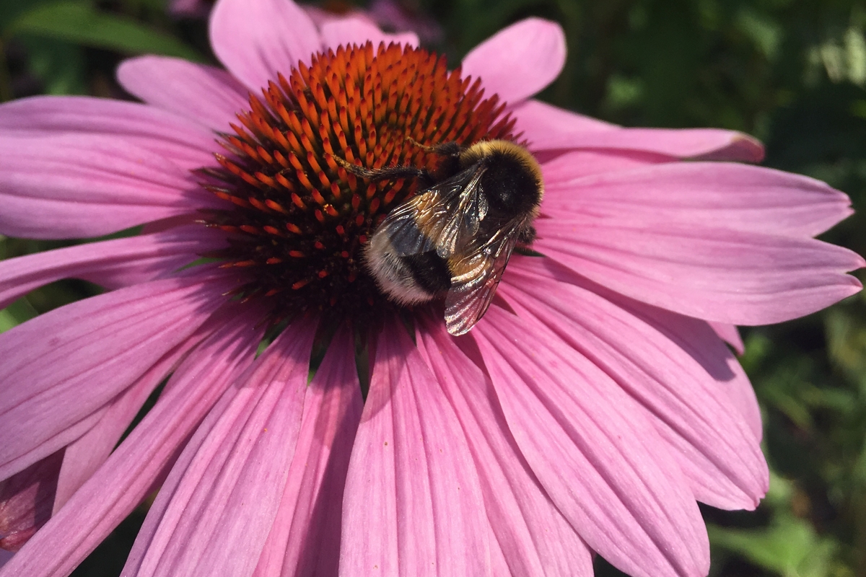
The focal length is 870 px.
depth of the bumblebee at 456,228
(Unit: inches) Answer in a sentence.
Along the camera's viewing axis, the bumblebee at 456,228 is 3.2 in out.
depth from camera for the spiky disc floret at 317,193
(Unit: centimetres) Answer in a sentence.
In this image, the depth of the spiky disc floret at 317,193 is roughly 8.5 cm.
